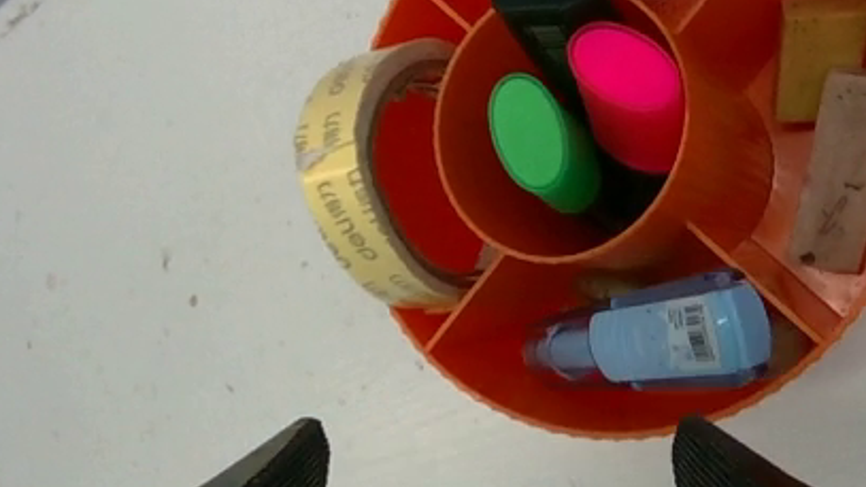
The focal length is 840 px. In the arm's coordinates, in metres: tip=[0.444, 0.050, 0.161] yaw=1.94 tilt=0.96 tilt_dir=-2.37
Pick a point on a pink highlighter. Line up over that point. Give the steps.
Pink highlighter: at (626, 73)
Where the gripper would land: (639, 385)
Offset right in the image: about 0.013 m
Offset up in the image: about 0.067 m
Image right, in the arm's axes = (cos(yaw), sin(yaw)) = (cos(1.94), sin(1.94)) = (-0.361, 0.933)
Image up, in the arm's axes = (-sin(yaw), cos(yaw)) = (-0.933, -0.361)
Move = offset right * image right + offset up * image up = 0.013 * (-0.361, 0.933) + 0.067 * (-0.933, -0.361) = (-0.067, -0.012) m
Target = tip + move = (0.444, 0.050) + (-0.067, -0.012) = (0.377, 0.038) m
Distance to move = sqrt((-0.067)^2 + (-0.012)^2) = 0.068 m
Lined up before the move (within 0.02 m)? 0.068 >= 0.02, so no
